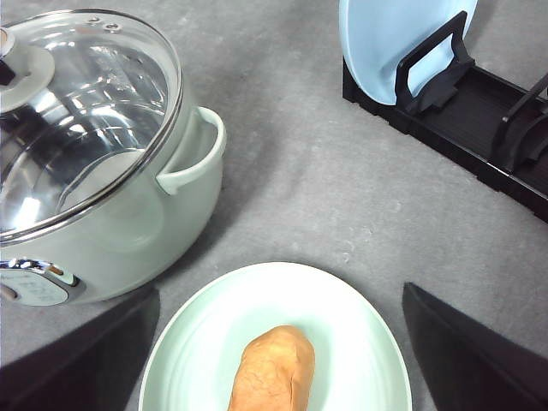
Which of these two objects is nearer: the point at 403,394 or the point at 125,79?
the point at 403,394

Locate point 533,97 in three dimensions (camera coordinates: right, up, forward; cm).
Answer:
(21.7, 9.3, 33.5)

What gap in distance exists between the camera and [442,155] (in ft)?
1.32

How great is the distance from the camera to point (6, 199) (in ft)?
1.26

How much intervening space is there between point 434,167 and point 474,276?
119 millimetres

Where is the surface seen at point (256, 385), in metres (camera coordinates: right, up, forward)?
(-0.017, -0.120, 0.258)

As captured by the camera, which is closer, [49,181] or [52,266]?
[52,266]

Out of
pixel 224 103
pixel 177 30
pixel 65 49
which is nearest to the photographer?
pixel 65 49

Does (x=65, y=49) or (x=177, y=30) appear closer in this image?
(x=65, y=49)

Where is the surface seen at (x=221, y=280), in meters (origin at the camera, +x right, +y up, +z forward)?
(-0.052, -0.066, 0.335)

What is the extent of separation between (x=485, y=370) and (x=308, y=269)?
0.818 feet

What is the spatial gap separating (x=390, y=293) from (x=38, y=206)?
349mm

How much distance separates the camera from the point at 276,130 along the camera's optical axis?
453mm

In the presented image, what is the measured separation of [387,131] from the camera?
1.411 feet

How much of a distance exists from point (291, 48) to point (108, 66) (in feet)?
0.81

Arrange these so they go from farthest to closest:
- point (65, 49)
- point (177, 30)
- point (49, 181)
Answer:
point (177, 30)
point (49, 181)
point (65, 49)

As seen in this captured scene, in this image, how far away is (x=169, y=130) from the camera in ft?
0.94

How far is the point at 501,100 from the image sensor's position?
42.0cm

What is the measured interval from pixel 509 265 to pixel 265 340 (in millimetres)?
222

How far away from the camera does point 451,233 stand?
0.36 metres

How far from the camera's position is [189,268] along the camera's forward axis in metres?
0.38

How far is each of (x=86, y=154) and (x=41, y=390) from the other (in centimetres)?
40.1

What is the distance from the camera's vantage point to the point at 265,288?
1.123 ft
